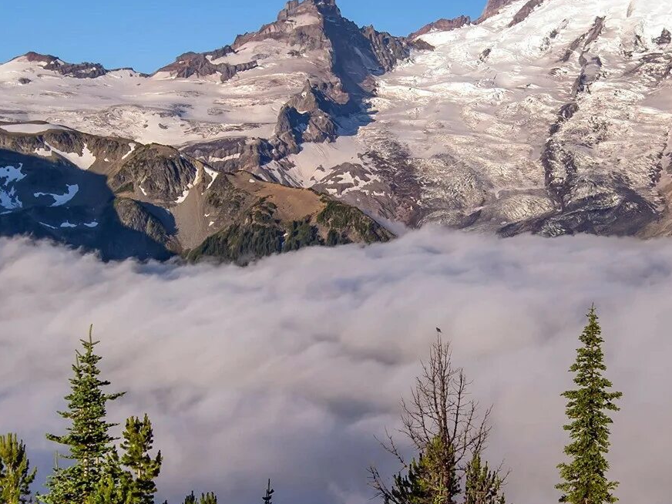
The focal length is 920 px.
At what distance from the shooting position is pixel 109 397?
169 feet

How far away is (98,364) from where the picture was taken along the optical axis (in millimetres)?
53675

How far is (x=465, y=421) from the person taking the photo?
1592 inches

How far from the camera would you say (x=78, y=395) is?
52.8 metres

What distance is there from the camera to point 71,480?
5219cm

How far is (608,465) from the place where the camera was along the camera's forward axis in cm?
5281

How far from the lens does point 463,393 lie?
3754 centimetres

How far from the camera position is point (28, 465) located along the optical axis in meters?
59.5

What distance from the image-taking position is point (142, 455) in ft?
185
